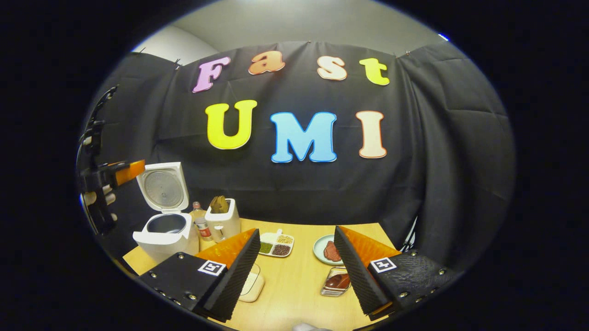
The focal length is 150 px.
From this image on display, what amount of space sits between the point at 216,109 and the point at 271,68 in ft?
1.43

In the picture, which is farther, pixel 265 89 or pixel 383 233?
pixel 265 89

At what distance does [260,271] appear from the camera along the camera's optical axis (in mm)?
376

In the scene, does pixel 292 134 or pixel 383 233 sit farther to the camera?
pixel 292 134

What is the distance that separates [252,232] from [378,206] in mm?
860

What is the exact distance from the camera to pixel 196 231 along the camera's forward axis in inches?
18.28

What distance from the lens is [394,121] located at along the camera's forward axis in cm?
70.9

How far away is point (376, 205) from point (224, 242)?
2.883 feet

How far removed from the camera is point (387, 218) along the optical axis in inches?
28.20

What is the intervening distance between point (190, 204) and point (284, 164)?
2.359 ft

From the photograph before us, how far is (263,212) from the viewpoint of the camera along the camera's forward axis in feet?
2.67

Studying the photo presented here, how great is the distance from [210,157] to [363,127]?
88.5 cm

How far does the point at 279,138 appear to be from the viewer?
0.75 m

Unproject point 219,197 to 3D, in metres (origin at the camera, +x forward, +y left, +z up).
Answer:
(0.561, 0.319, -0.139)

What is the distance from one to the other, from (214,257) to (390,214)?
91.8 cm

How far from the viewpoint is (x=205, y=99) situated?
717mm

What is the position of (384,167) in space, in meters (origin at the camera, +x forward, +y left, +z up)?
(0.738, -0.505, 0.012)

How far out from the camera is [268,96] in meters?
0.72

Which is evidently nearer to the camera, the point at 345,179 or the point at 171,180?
the point at 171,180

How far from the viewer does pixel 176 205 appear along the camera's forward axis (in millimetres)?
469

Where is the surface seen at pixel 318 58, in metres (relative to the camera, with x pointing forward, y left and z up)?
(0.684, -0.147, 0.804)
